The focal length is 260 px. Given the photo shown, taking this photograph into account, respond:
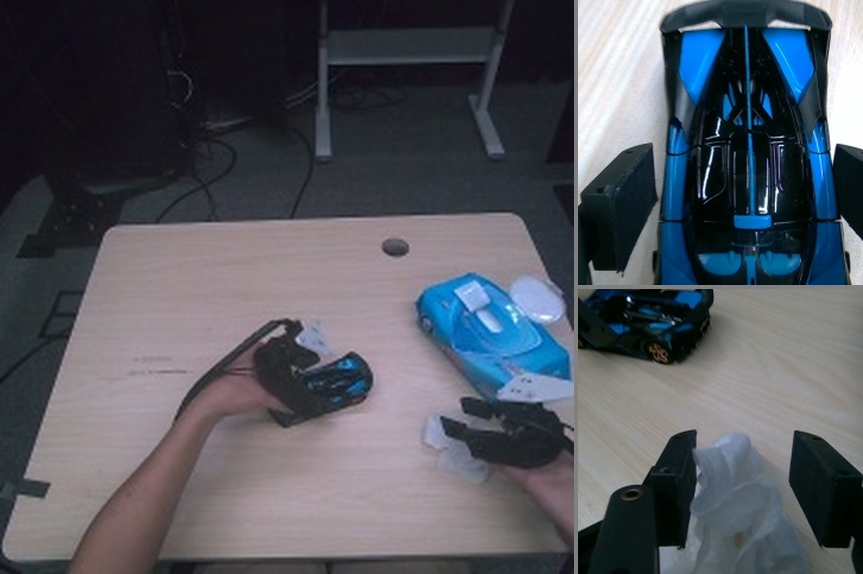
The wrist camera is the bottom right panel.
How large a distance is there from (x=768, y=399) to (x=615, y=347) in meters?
0.138

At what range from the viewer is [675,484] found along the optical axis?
0.229 ft

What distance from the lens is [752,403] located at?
17.4cm

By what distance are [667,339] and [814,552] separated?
16.2cm

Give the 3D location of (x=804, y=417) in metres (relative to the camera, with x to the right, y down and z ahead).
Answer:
(0.052, -0.009, 0.162)

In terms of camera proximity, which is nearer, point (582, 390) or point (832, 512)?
point (832, 512)

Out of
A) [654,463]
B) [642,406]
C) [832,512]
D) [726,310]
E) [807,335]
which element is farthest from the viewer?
[726,310]

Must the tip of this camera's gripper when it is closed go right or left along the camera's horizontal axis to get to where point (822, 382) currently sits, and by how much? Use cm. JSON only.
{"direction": "right", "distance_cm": 6.1}

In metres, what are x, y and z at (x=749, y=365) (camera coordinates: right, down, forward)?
(0.022, -0.050, 0.195)

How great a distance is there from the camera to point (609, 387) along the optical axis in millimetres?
199

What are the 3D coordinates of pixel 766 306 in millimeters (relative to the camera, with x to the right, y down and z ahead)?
(42, -116, 237)

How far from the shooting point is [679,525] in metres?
0.072

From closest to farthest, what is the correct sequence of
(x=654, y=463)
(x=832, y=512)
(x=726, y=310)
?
1. (x=832, y=512)
2. (x=654, y=463)
3. (x=726, y=310)

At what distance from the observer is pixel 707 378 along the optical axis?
7.57 inches

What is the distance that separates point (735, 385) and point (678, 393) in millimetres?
42

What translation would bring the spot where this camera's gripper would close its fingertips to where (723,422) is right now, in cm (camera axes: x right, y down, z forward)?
(-0.6, -1.2, 5.5)

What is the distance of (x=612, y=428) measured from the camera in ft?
0.577

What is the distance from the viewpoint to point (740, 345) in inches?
8.26

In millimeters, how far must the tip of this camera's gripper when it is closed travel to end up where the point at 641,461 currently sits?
74

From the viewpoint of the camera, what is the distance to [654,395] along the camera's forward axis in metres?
0.189

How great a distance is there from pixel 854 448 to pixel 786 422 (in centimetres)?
4.1

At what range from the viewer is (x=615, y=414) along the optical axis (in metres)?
0.183

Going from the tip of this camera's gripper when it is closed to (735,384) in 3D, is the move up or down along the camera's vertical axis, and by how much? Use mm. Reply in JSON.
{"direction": "up", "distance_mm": 40}

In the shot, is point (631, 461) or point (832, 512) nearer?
point (832, 512)

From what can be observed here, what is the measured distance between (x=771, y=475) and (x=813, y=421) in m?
0.046

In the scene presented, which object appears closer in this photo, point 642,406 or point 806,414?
point 806,414

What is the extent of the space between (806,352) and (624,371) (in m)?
0.144
